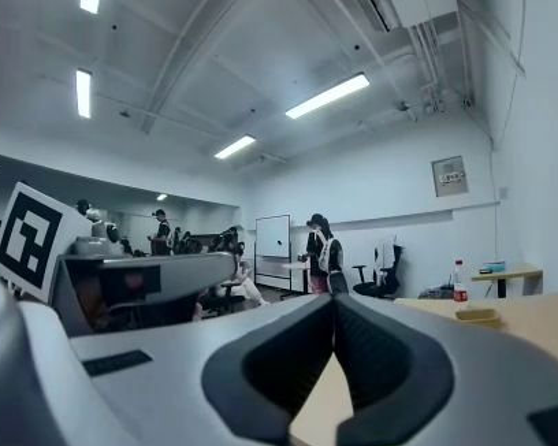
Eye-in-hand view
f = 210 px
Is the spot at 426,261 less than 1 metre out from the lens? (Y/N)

N

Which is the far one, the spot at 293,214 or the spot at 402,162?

the spot at 293,214

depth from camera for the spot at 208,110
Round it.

3.6 metres

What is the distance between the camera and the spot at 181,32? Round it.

1.8 metres

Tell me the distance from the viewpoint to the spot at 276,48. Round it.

2.1 metres

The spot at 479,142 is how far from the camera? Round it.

1.8 metres

